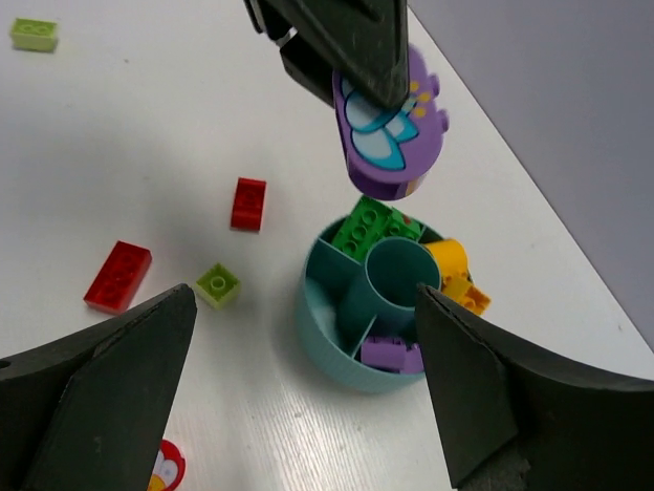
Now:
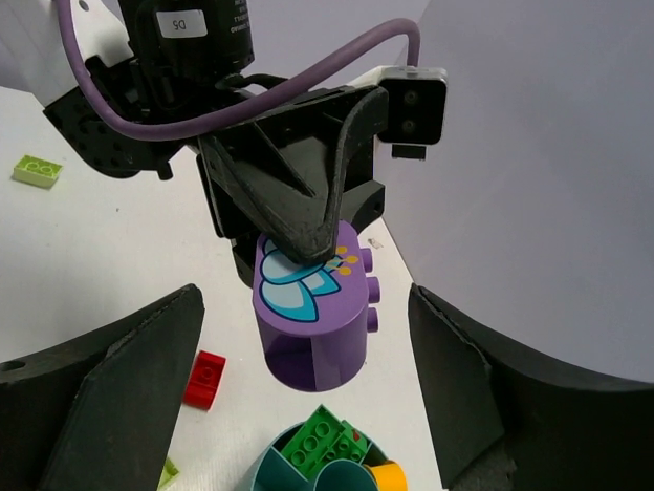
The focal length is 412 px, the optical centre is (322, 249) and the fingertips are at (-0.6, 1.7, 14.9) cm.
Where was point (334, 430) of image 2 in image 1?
[382, 216]
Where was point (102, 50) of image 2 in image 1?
out of view
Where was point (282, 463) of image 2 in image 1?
[333, 252]
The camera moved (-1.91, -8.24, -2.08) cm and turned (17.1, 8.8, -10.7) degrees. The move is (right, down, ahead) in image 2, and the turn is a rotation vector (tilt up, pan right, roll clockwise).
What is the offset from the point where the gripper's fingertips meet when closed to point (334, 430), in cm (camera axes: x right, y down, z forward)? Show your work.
Same point in image 1: (382, 216)
Lens distortion: small
Corrected for the turn = (382, 216) rotated by (-17.1, -8.8, 10.7) degrees = (312, 346)
Shift in y = 346 - 430 = -84 px
Pixels from centre = 346 - 249 = 97 px
Depth = (focal length * move down - pixels from centre * move ahead) / shift = (412 * (-8.24) - 97 * (-2.08)) / (-84) = (-3394.88 - (-201.76)) / (-84) = -3193.12 / (-84) = 38.0 cm
Right of the camera = (x - centre x) * depth / focal length = (334 - 322) * 38.0 / 412 = 1.1 cm
Down from the camera = (y - centre y) * depth / focal length = (430 - 249) * 38.0 / 412 = 16.7 cm
From the fingertips = (right, down, depth) - fingertips = (1.1, 16.7, 38.0) - (-0.6, 1.7, 14.9) = (1.7, 15.0, 23.1) cm
Would the fingertips close on that exact spot? no
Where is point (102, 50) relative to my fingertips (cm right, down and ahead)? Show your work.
Same point in image 1: out of view, so can't triangulate
Depth by eye: about 25.7 cm
Right of the camera: about -13.9 cm
Down from the camera: about -12.6 cm
From the fingertips = (right, down, depth) - fingertips = (-13.9, -12.6, 25.7) - (-0.6, 1.7, 14.9) = (-13.3, -14.3, 10.8) cm
Would the fingertips close on that exact spot? no
